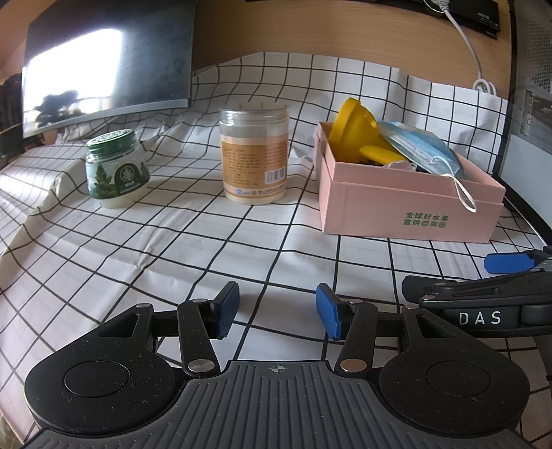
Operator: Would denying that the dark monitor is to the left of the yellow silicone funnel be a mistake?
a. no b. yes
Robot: b
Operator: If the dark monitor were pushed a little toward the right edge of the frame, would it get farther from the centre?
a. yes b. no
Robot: b
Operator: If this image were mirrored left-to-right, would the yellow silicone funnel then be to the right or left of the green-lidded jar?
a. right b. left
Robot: b
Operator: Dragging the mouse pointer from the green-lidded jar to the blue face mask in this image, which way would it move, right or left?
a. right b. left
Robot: a
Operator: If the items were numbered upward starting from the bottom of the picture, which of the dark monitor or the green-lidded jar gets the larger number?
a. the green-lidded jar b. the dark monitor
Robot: b
